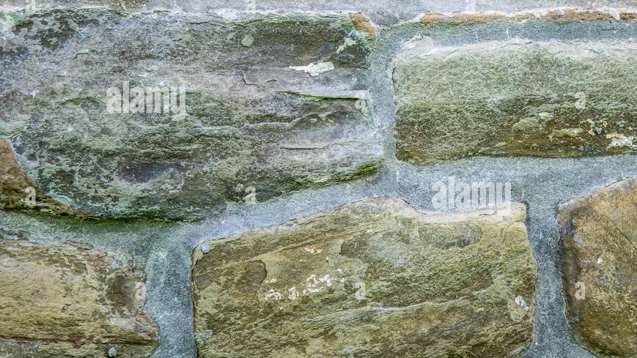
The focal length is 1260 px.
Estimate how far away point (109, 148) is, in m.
1.192
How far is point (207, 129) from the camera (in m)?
1.204
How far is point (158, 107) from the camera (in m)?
1.196
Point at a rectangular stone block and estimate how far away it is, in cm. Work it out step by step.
Pixel: (366, 299)
Opposite edges: (195, 316), (532, 285)
Span in pixels = √((532 - 195)² + (316 - 285)²) = 338 px
Real span ≈ 33.0 cm
Depth = focal length × real span / span in pixels = 1260 × 33.0 / 338 = 123.0 cm
